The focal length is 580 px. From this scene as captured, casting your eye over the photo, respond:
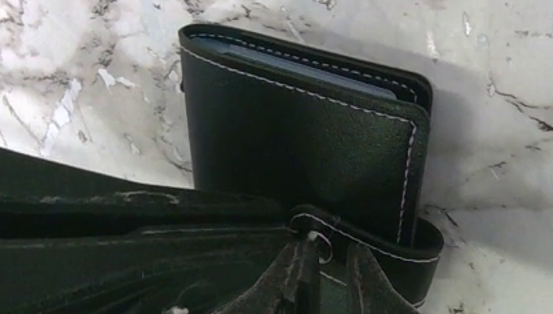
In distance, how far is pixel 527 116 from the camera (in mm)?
126

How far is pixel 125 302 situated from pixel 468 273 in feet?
0.294

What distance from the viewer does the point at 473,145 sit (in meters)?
0.137

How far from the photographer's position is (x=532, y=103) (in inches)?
4.86

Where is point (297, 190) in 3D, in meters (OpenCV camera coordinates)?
(0.006, 0.009, 0.156)

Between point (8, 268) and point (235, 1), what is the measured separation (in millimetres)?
90

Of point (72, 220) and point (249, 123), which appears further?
point (249, 123)

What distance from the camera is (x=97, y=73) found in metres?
0.218

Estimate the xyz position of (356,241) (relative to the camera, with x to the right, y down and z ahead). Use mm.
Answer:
(21, 22, 147)

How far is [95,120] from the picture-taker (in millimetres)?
232

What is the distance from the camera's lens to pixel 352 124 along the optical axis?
0.138m

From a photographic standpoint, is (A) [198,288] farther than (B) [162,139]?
No

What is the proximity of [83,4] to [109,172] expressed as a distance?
0.226ft

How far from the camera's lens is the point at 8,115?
273mm

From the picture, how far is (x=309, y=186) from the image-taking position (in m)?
0.153

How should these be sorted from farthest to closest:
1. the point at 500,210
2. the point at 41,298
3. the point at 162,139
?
1. the point at 162,139
2. the point at 500,210
3. the point at 41,298

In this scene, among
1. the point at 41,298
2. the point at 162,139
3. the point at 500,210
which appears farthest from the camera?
the point at 162,139

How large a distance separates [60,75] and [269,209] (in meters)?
0.119

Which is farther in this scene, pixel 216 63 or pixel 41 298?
pixel 216 63

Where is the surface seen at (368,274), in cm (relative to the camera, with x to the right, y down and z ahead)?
(1.9, 2.4, 11.3)

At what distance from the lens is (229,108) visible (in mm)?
157

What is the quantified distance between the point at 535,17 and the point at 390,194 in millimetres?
53

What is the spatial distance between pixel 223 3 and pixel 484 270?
104mm
